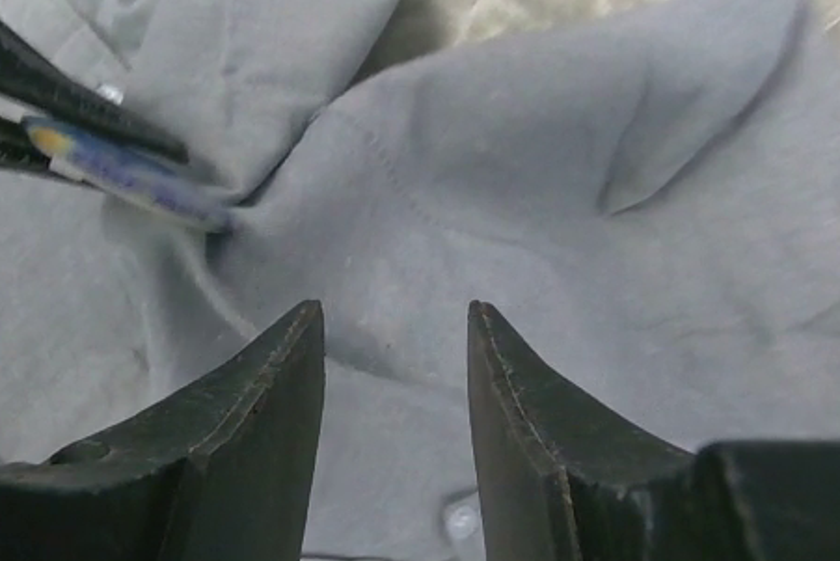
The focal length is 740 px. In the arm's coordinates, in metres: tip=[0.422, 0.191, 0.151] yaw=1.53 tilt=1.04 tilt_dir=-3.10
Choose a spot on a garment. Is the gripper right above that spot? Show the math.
Garment: at (658, 183)
Going straight down, the gripper lands at: (454, 328)
Error right in the picture ≈ 0.074 m
Error up in the picture ≈ 0.051 m
Picture right, in the arm's axes = (cos(yaw), sin(yaw)) = (cos(1.53), sin(1.53)) = (0.041, 0.999)
Picture up, in the arm's axes = (-sin(yaw), cos(yaw)) = (-0.999, 0.041)
Move = error right × picture right + error up × picture up = 0.074 × (0.041, 0.999) + 0.051 × (-0.999, 0.041) = (-0.048, 0.076) m
Target = tip + move = (0.422, 0.191) + (-0.048, 0.076) = (0.374, 0.267) m
Distance to move = √((-0.048)² + 0.076²) = 0.090 m
Lined up (within 0.02 m)? 0.090 ≥ 0.02, so no
